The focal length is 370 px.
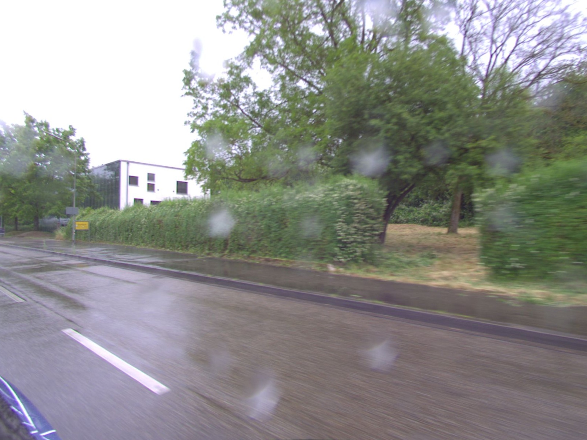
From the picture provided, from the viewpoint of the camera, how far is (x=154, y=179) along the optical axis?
54.8 meters

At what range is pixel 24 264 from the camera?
651 inches

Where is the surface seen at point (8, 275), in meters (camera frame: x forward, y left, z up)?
(12.66, 9.51, -1.80)

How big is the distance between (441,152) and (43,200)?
48.8 m

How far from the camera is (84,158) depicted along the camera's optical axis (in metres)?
52.6

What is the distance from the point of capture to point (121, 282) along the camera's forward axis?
1023 cm

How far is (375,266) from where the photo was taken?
10.6 metres

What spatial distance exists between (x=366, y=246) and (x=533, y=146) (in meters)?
7.16

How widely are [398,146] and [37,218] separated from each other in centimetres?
5176

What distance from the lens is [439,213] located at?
134ft

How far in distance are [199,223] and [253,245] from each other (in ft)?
12.7

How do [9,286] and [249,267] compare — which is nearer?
[9,286]

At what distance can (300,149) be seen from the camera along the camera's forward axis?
1876 centimetres

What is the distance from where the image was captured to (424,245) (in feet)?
65.1

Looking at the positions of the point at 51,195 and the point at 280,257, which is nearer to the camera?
the point at 280,257

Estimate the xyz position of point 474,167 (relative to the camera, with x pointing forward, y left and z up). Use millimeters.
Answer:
(12091, -6126, 1740)

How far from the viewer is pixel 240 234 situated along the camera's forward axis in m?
13.6

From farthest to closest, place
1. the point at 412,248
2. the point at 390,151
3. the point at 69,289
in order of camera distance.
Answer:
the point at 412,248, the point at 390,151, the point at 69,289

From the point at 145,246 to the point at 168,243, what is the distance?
11.6 ft

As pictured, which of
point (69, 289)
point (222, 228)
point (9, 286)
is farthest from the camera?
point (222, 228)

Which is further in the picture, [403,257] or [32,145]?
[32,145]

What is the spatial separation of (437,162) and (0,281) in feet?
47.2

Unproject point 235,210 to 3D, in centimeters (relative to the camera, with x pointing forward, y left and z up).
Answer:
(1429, 222, 37)
